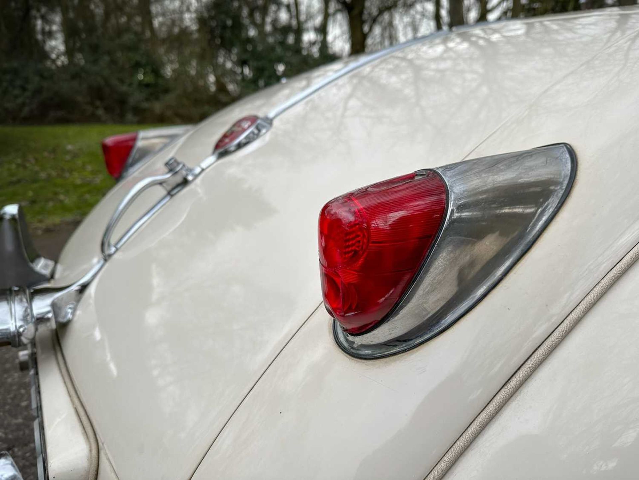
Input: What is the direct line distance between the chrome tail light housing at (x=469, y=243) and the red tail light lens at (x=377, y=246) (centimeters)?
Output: 5.0 cm
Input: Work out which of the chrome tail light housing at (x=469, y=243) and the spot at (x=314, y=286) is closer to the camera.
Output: the chrome tail light housing at (x=469, y=243)
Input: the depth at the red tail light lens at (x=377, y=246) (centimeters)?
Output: 45.8 cm
